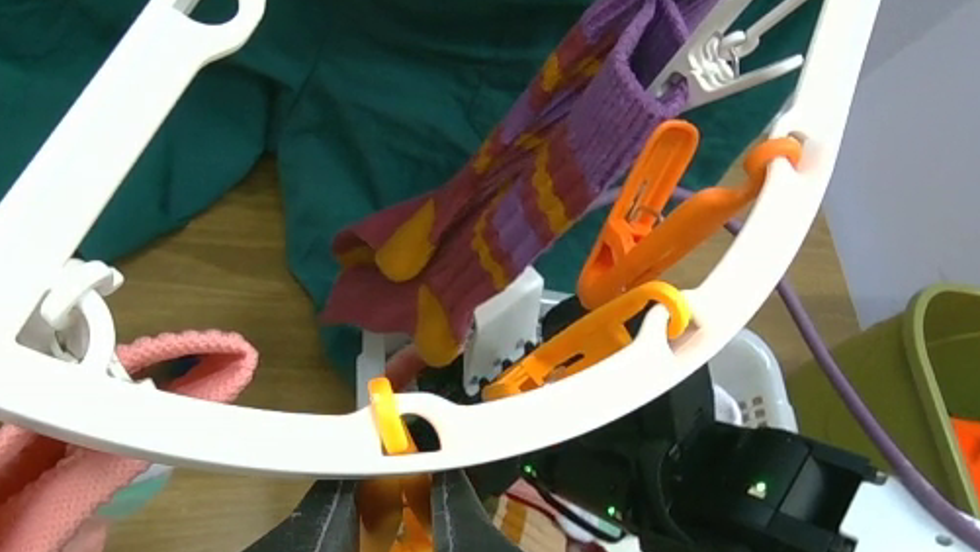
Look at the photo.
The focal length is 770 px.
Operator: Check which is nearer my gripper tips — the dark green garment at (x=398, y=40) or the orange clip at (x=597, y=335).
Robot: the orange clip
